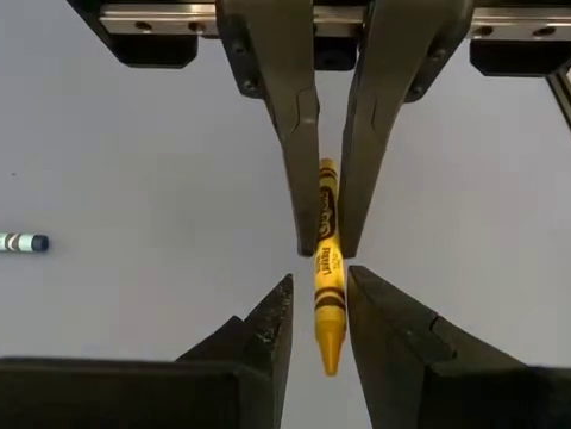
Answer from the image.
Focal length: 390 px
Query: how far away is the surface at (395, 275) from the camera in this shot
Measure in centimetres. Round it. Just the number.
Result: 21
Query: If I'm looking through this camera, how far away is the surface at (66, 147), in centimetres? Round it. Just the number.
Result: 22
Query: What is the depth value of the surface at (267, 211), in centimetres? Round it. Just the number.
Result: 22
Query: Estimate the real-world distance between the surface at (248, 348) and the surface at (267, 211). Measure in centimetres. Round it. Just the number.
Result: 16
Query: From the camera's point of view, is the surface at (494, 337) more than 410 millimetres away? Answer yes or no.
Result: no
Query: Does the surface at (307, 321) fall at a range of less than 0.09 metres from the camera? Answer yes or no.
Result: no
